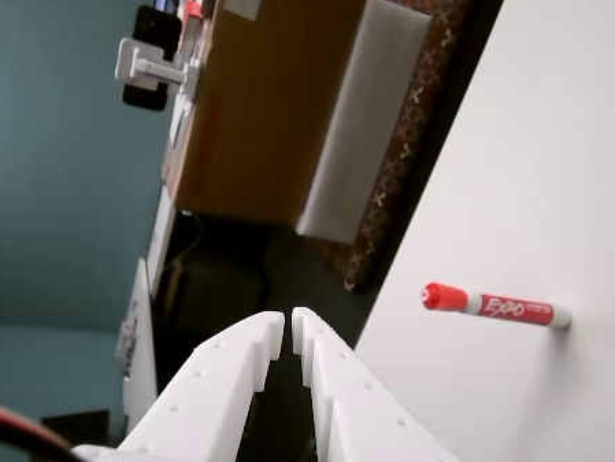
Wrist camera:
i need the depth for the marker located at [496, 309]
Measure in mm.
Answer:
305 millimetres
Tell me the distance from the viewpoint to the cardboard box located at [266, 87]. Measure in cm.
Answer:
73.8 centimetres
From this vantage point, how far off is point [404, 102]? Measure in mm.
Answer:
814 millimetres
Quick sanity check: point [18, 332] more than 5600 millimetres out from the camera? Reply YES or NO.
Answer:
NO
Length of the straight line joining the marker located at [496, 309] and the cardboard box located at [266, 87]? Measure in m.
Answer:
0.541 metres
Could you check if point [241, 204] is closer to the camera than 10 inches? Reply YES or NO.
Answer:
NO
